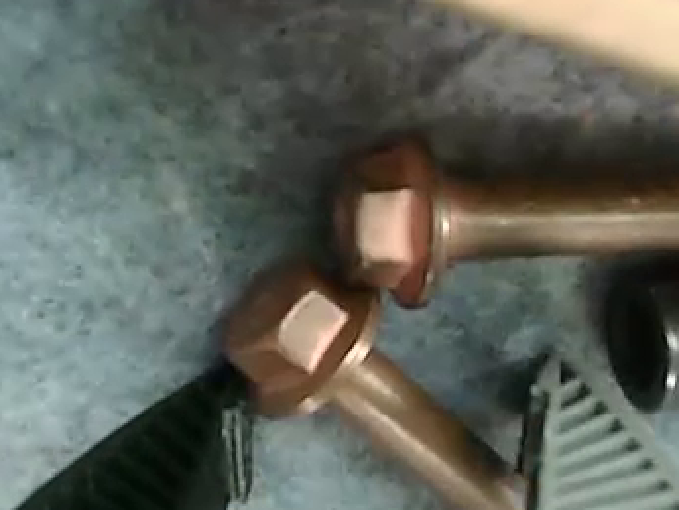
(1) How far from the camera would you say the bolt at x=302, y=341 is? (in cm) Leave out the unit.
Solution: 10.9
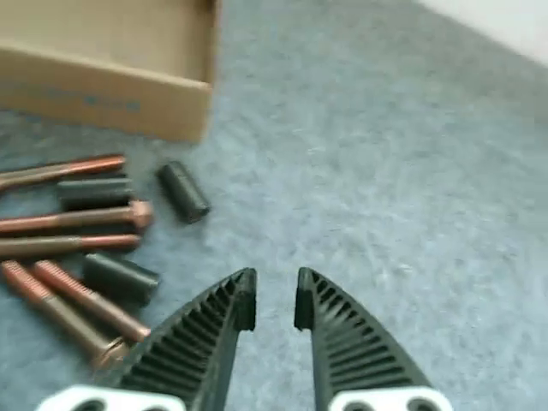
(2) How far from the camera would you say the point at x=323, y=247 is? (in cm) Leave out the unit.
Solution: 24.8
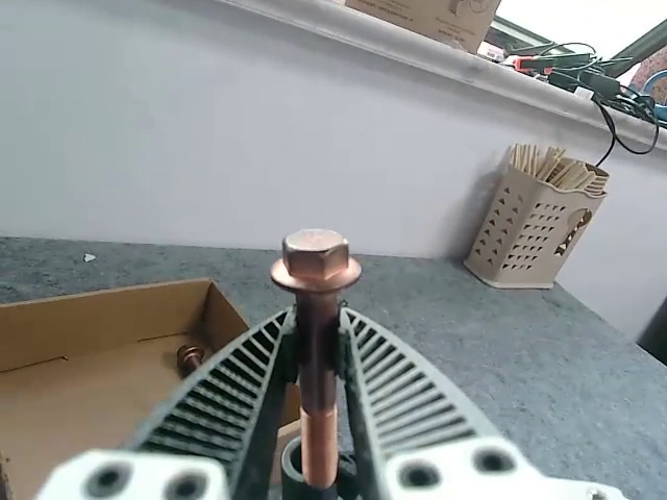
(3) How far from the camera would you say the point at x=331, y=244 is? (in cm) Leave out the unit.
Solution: 10.3
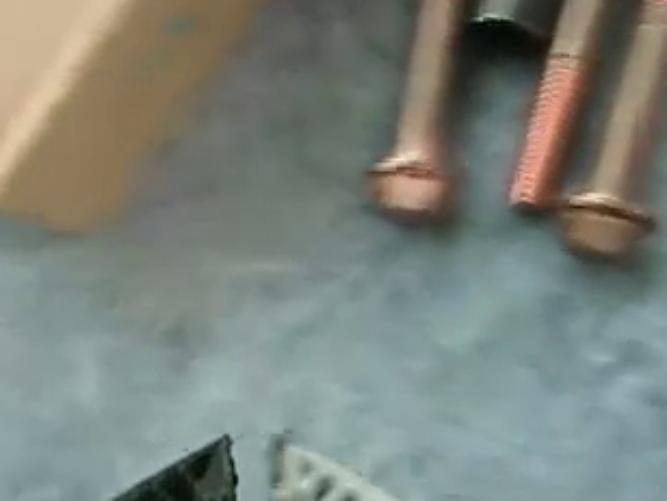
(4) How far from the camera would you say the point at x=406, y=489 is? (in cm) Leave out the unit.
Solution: 20.2
